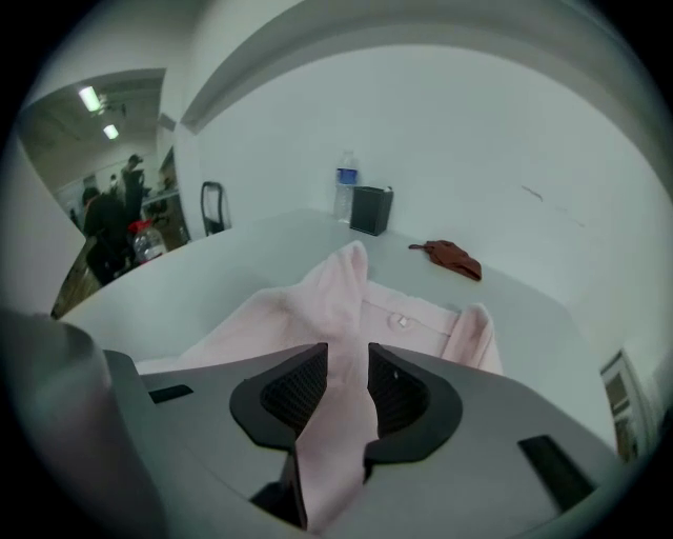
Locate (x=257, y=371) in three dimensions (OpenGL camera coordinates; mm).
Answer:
(-42, -51, -65)

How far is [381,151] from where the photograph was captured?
0.38 meters

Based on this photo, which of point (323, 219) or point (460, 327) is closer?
point (460, 327)

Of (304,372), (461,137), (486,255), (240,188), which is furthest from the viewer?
(240,188)

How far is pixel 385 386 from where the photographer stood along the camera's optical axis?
8.3 centimetres

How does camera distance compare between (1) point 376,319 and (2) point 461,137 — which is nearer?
(1) point 376,319

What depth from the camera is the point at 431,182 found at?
35.2 centimetres

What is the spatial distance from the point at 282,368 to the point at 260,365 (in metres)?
0.01

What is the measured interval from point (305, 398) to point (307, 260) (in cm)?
23.2

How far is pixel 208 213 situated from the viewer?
115.7 centimetres

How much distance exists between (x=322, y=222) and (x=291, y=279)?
274mm

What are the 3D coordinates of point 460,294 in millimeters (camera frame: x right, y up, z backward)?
(210, -48, -244)

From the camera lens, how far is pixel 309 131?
0.45 m

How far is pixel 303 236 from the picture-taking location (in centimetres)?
37.5

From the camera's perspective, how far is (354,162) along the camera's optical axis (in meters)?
0.43

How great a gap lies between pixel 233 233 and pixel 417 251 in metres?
0.47

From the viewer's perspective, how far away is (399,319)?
7.53 inches

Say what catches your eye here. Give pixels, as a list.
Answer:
- shirt (334, 317)
